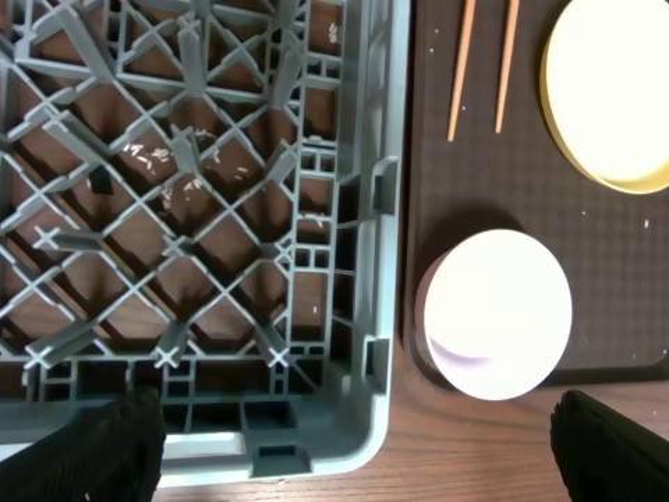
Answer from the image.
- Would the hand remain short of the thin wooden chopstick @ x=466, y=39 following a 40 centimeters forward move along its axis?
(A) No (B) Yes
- (A)
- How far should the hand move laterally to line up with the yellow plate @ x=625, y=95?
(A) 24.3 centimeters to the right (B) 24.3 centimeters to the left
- (A)
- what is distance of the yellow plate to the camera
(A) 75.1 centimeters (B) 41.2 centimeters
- (B)
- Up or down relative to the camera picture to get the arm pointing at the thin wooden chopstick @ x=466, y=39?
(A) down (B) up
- (B)
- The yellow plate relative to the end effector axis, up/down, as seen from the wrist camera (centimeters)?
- 2.0 centimeters up
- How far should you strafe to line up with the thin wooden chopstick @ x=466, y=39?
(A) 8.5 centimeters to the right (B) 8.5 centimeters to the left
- (A)
